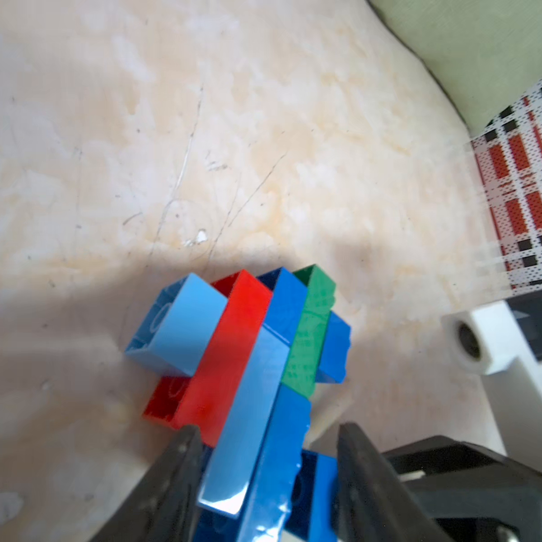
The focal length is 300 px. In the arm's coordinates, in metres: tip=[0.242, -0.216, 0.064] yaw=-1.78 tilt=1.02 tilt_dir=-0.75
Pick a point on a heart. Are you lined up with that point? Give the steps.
Heart: at (252, 356)
Spot straight below the gripper: (226, 433)
Gap right in the image ~ 0.011 m
Gap up in the image ~ 0.027 m
Image right, in the arm's axes = (cos(yaw), sin(yaw)) = (cos(-1.78), sin(-1.78)) = (-0.208, -0.978)
Image up, in the arm's axes = (-sin(yaw), cos(yaw)) = (0.978, -0.208)
Move = gap right * image right + gap up * image up = 0.011 * (-0.208, -0.978) + 0.027 * (0.978, -0.208) = (0.024, -0.016) m
New position = tip + move = (0.242, -0.216) + (0.024, -0.016) = (0.266, -0.232) m
Distance to move = sqrt(0.024**2 + (-0.016)**2) = 0.029 m
Lined up (within 0.02 m)? 0.029 >= 0.02, so no
